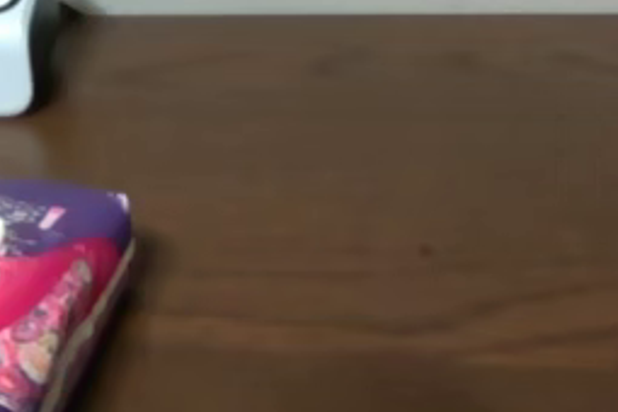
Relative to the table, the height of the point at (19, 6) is 0.065 meters.
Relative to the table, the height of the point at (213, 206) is 0.000 meters.
